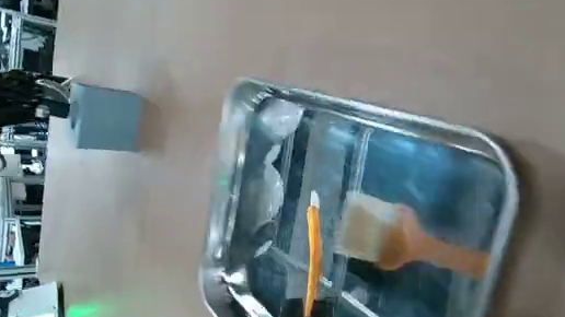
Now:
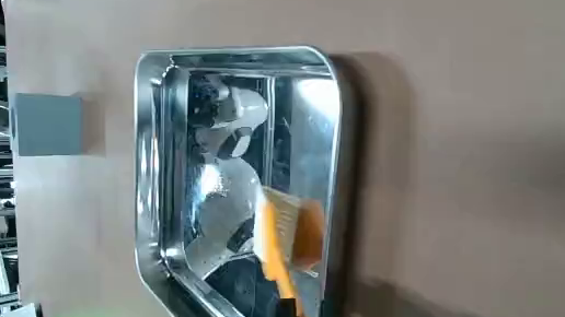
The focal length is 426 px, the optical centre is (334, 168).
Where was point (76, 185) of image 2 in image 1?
[122, 179]
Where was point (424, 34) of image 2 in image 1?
out of view
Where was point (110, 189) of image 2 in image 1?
[165, 195]
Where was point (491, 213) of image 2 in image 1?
out of view
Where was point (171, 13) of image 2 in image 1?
[270, 39]
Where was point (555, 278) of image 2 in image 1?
out of view
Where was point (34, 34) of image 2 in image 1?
[92, 20]
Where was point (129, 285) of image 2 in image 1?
[177, 297]
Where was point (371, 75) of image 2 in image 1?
[536, 169]
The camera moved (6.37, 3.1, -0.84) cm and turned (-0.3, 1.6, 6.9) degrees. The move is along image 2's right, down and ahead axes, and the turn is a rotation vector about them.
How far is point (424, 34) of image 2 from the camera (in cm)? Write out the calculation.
Same point in image 1: out of view, so can't triangulate
Estimated depth: about 16.8 cm
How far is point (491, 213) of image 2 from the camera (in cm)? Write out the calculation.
Same point in image 1: out of view, so can't triangulate
Estimated depth: about 15.0 cm
